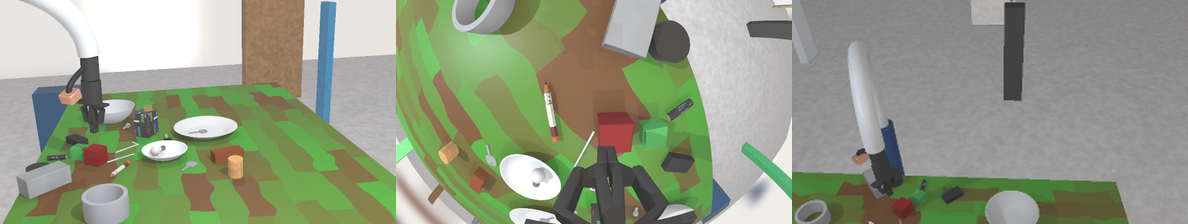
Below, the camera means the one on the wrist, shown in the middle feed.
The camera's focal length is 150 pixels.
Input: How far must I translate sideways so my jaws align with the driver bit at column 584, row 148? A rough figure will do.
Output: 27 mm left.
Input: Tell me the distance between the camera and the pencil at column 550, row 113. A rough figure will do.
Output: 203 mm.
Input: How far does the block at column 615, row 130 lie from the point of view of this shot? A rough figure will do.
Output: 178 mm.
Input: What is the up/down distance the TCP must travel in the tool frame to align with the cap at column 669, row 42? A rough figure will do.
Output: 108 mm up.
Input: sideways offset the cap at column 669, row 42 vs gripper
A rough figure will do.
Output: 86 mm right.
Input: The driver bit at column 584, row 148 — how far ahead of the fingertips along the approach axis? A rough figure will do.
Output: 90 mm.
